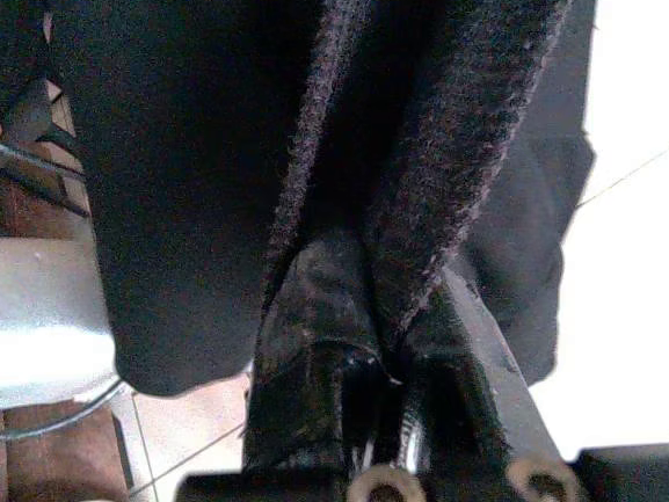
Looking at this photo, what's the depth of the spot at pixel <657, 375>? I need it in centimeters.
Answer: 53.1
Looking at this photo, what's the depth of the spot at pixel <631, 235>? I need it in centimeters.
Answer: 60.4
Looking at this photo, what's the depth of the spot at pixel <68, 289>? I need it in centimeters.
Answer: 25.9
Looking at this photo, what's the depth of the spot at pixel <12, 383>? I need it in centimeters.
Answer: 25.3
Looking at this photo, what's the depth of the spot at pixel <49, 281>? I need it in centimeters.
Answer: 25.7
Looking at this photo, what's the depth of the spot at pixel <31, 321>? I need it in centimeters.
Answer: 24.8
